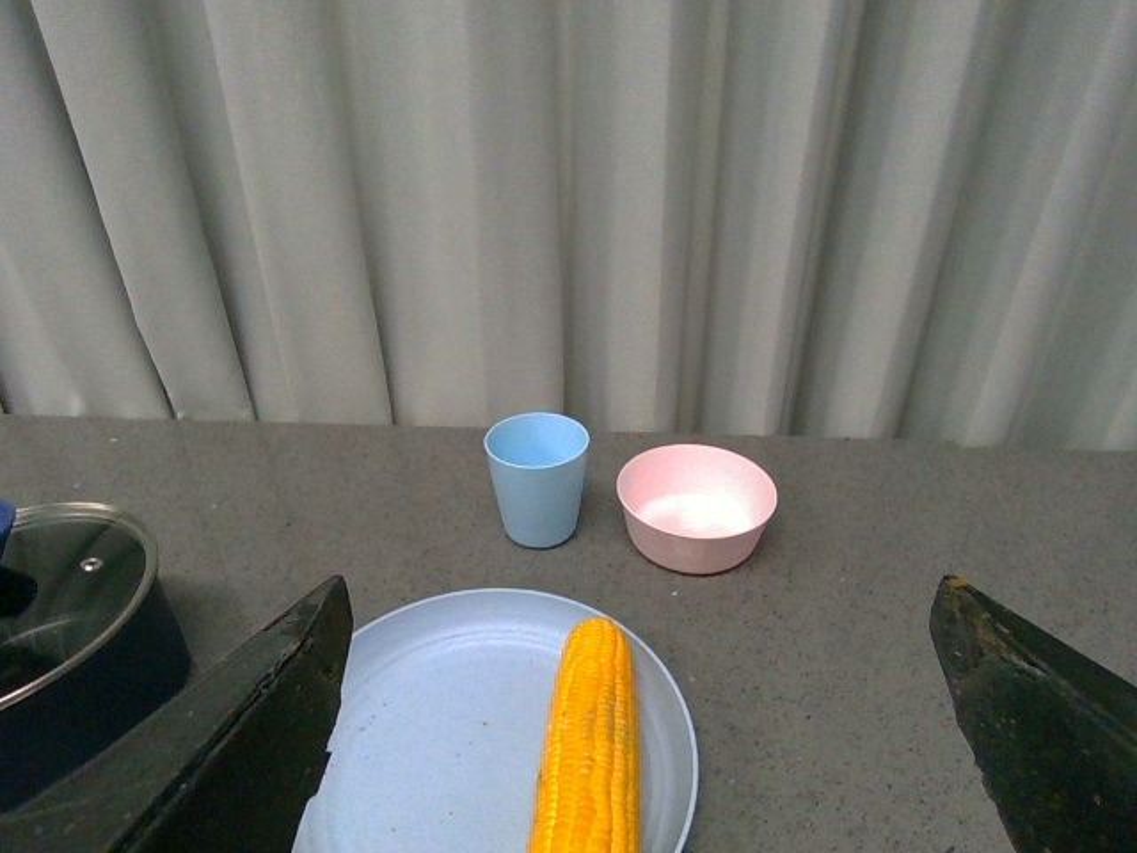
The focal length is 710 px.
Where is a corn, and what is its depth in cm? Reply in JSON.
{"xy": [587, 813], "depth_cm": 31.0}
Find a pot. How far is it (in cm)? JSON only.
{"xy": [93, 649], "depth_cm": 35.7}
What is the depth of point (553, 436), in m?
0.567
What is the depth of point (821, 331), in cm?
68.3
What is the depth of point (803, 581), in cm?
51.4
